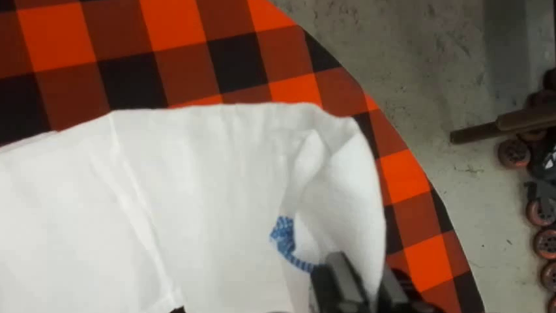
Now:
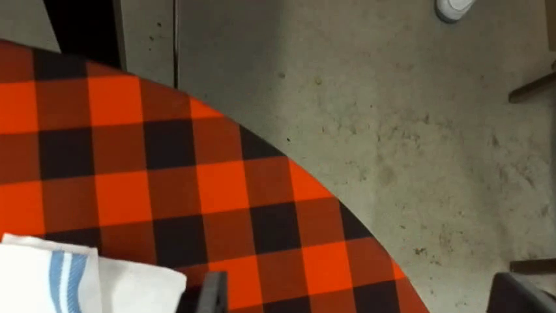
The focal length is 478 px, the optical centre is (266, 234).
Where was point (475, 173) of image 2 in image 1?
[413, 45]
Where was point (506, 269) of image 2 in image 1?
[447, 140]
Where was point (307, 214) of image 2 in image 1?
[271, 46]
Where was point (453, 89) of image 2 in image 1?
out of view
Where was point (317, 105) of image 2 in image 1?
out of view
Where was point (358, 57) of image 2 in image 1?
out of view
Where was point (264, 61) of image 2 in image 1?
out of view
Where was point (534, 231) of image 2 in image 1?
[471, 100]
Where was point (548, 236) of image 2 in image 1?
[484, 104]
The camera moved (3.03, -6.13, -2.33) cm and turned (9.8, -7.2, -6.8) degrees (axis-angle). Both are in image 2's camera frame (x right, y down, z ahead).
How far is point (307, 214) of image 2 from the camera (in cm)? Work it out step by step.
Same point in image 1: (271, 46)
Lens distortion: small
Corrected for the turn = (271, 46) rotated by (-9.8, 7.2, 6.8) degrees = (346, 139)
Parallax in y = 139 - 214 = -75 px
Pixels from centre = 139 - 234 = -95 px
Depth = (focal length * move down - pixels from centre * move ahead) / parallax = (478 * (-6.13) - (-95) * (-2.33)) / (-75) = (-2930.14 - 221.35) / (-75) = -3151.49 / (-75) = 42.0 cm
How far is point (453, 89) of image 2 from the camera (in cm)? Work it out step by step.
Same point in image 1: out of view, so can't triangulate
Depth ≈ 136.1 cm
